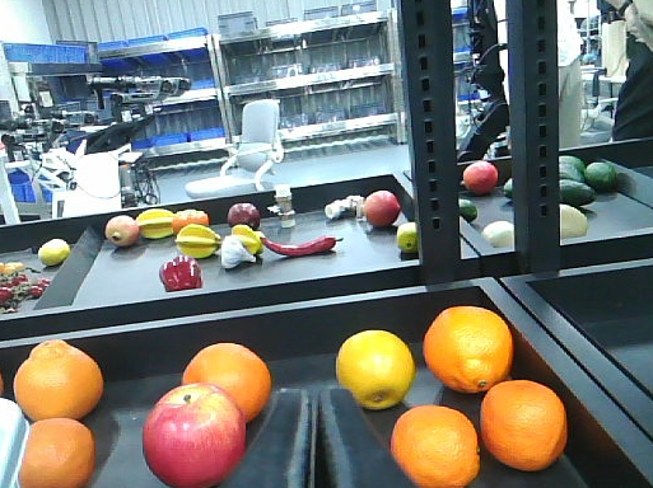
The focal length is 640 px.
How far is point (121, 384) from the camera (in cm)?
83.3
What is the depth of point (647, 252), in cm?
88.6
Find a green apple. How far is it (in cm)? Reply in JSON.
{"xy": [404, 235], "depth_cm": 116.0}
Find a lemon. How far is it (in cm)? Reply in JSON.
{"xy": [376, 365], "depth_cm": 65.4}
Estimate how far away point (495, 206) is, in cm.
137.6
